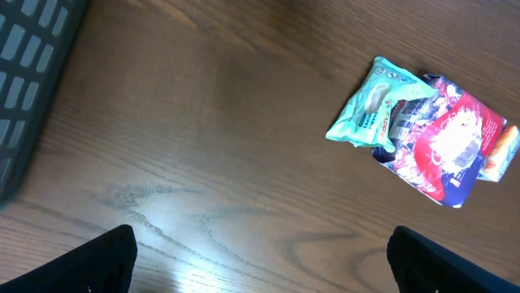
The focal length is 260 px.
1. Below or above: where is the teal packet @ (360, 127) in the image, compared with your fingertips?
In the image, the teal packet @ (360, 127) is above the fingertips.
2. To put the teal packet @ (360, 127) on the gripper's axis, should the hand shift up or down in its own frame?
Move the gripper down.
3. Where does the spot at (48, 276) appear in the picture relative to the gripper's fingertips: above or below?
In the picture, the spot at (48, 276) is below the gripper's fingertips.
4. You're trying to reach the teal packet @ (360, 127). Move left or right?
My answer: right.
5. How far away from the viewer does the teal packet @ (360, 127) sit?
The depth is 31.5 cm.
